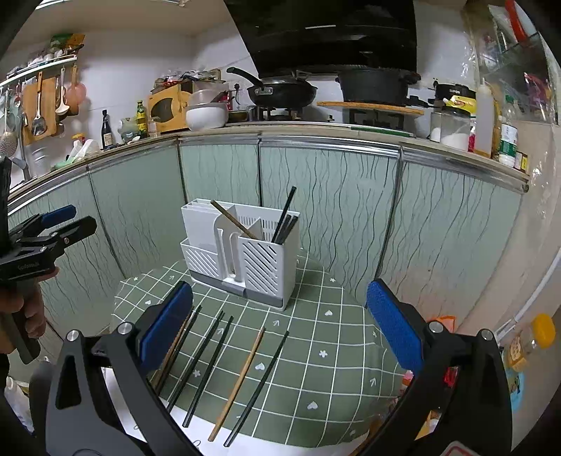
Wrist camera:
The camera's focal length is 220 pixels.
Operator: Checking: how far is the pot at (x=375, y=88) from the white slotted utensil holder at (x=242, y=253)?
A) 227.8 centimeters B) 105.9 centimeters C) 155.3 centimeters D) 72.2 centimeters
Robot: D
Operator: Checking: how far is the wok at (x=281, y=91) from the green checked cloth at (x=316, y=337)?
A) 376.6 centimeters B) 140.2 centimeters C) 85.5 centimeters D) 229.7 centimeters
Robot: C
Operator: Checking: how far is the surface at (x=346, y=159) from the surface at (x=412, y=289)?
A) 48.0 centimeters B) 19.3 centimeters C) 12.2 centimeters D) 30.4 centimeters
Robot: A
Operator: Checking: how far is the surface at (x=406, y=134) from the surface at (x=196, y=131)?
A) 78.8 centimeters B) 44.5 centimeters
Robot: A
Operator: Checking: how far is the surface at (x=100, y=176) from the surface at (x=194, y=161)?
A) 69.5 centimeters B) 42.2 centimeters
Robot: B
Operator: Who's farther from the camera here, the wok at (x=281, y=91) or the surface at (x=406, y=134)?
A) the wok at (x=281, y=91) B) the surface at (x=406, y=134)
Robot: A
